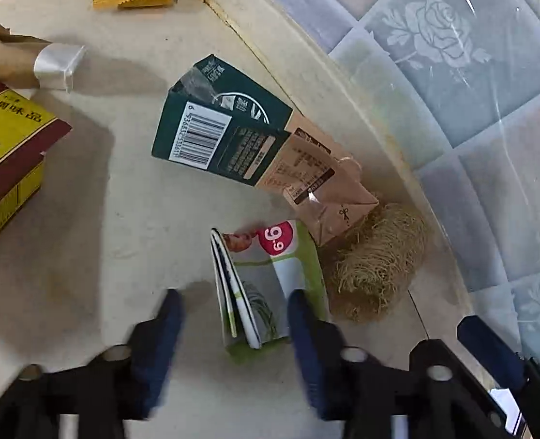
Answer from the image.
As for the spot at <242, 207> and the spot at <312, 76>, the farther away is the spot at <312, 76>.
Between the spot at <214, 363> and the spot at <343, 143>, the one that lies farther from the camera is the spot at <343, 143>.
Comparing the spot at <113, 6> and the spot at <447, 37>, the smaller distance from the camera belongs to the spot at <447, 37>.
Along the camera's viewing axis, the spot at <382, 178> is 165 millimeters out.
Taking depth into account, the spot at <382, 178> and the spot at <447, 37> are 90 millimeters apart.
The Euclidean distance from the spot at <242, 207> to the spot at <312, 76> measures 94 millimeters.
